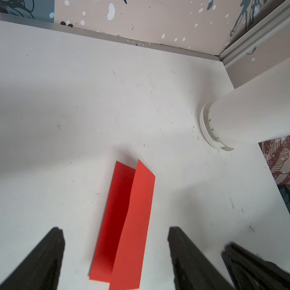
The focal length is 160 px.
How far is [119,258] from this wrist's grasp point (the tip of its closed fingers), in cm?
12.8

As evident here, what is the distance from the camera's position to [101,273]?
20.0 cm

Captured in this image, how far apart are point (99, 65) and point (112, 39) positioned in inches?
3.98

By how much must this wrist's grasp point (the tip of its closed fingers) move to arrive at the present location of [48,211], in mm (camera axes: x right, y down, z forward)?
(-102, 28, 89)

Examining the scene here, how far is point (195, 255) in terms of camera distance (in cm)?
7.6

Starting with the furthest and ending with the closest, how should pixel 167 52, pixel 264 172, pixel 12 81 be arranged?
pixel 264 172
pixel 167 52
pixel 12 81

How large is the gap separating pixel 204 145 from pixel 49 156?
0.326m

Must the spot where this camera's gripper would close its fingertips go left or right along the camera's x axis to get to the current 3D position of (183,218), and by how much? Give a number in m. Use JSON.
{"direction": "right", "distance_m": 0.080}

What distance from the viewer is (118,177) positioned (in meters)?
0.251

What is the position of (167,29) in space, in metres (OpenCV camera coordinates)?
(0.055, -0.284, 0.439)

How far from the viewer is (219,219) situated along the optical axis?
0.352 metres

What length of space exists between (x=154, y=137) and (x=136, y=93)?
8.9 cm

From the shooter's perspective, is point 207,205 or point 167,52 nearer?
point 207,205

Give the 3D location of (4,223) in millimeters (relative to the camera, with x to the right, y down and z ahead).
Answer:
(-153, 82, 156)

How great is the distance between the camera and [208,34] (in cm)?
52.8

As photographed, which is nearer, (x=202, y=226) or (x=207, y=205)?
(x=202, y=226)

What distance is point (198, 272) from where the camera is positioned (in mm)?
69

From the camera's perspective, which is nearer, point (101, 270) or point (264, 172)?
point (101, 270)

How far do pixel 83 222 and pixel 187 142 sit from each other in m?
0.254

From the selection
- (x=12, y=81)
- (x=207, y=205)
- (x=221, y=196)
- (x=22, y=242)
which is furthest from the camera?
(x=221, y=196)

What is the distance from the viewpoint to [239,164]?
0.454 metres

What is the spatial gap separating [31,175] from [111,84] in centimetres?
19.8

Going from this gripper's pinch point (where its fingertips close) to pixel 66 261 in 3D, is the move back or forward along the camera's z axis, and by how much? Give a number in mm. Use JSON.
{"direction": "forward", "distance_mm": 87}

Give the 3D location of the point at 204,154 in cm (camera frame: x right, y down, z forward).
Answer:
(12.6, 1.9, 38.7)

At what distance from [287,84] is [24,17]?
0.442 meters

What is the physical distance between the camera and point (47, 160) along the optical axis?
7.79 inches

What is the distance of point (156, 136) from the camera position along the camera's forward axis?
12.74 inches
